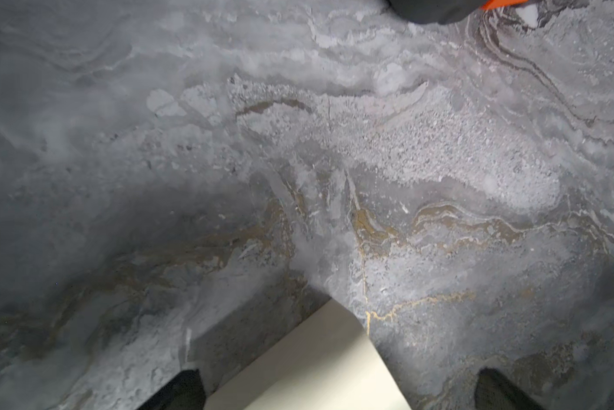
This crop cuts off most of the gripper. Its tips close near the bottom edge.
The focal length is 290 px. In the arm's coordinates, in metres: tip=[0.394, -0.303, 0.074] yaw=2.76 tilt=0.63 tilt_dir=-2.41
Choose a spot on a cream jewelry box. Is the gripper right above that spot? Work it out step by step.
Cream jewelry box: pixel (315, 405)
Going straight down, the gripper lands at: (322, 359)
Error right in the picture ~ -0.004 m
Error up in the picture ~ -0.017 m
Picture right, in the arm's axes = (cos(yaw), sin(yaw)) = (cos(2.76), sin(2.76)) = (-0.928, 0.372)
Picture up, in the arm's axes = (-sin(yaw), cos(yaw)) = (-0.372, -0.928)
Move = error right * picture right + error up * picture up = -0.004 * (-0.928, 0.372) + (-0.017) * (-0.372, -0.928) = (0.010, 0.014) m
Target = tip + move = (0.394, -0.303) + (0.010, 0.014) = (0.404, -0.289) m
Length of the move = sqrt(0.010**2 + 0.014**2) = 0.017 m
Lined up (within 0.02 m)? 0.017 < 0.02, so yes
